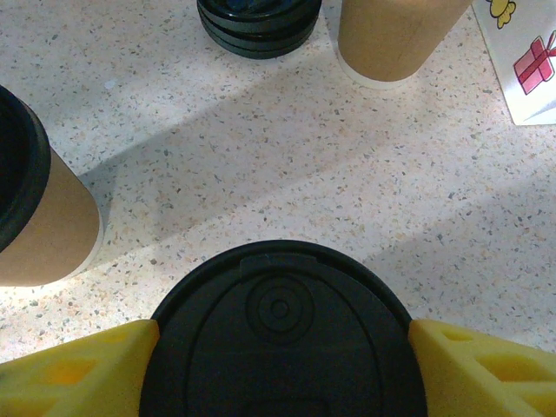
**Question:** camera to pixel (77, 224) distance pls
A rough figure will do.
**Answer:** 173 mm

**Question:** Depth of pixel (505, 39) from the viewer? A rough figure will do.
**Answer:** 255 mm

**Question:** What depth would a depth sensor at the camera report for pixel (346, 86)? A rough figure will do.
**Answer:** 255 mm

